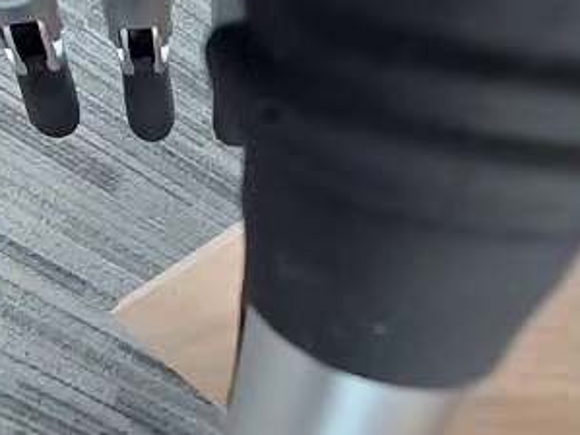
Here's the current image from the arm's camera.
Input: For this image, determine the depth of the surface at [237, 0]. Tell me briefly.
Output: Somewhere near 4.1 in.
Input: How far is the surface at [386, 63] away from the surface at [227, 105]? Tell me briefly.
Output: Approximately 0.8 in.
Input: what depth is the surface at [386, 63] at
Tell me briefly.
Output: Roughly 1.9 in.
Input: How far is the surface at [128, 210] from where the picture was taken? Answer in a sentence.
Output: The depth is 25.0 in.
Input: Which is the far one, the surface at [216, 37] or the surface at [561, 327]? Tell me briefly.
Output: The surface at [561, 327], I'd say.
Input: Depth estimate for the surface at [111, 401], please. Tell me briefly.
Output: Roughly 22.3 in.
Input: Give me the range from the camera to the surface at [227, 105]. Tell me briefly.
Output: Looks like 2.5 in.
